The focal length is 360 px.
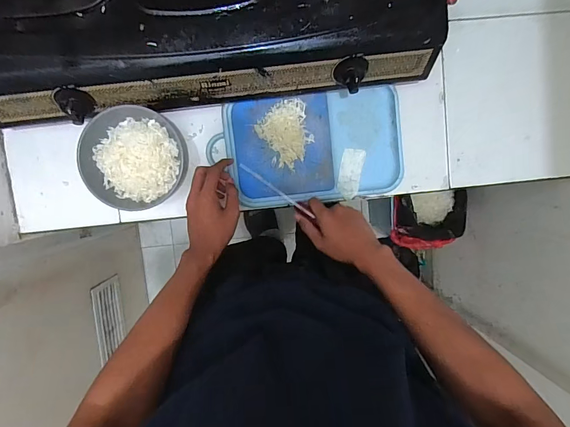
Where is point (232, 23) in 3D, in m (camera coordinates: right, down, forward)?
(-0.073, -0.265, 0.492)

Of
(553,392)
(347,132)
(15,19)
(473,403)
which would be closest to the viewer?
(473,403)

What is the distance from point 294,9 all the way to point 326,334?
426 mm

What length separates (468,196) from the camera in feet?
3.39

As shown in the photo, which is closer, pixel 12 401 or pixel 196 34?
pixel 196 34

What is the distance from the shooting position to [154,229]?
139.1 cm

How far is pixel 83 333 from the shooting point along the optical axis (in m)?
0.94

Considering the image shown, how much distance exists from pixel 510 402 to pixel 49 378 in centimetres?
87.2

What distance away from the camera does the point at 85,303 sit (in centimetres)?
94.8

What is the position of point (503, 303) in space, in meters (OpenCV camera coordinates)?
(0.614, 0.253, 1.004)

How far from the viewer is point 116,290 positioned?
1.15 metres

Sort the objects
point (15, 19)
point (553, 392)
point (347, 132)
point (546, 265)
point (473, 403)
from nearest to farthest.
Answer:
point (473, 403) → point (15, 19) → point (347, 132) → point (553, 392) → point (546, 265)

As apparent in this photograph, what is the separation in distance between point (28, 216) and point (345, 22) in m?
0.61

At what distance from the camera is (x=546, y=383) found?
0.79m

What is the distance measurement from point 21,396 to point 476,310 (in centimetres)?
120.4

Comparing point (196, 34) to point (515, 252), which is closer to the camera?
point (196, 34)

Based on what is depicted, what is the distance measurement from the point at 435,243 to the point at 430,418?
0.88 metres

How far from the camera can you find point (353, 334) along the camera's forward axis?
37.1cm

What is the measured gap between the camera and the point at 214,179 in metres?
0.53

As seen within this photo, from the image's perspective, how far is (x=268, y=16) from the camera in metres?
0.49

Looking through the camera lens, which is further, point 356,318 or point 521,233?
point 521,233

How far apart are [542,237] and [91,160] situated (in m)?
0.97

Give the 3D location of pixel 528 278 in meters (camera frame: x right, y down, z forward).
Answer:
(0.626, 0.168, 0.916)
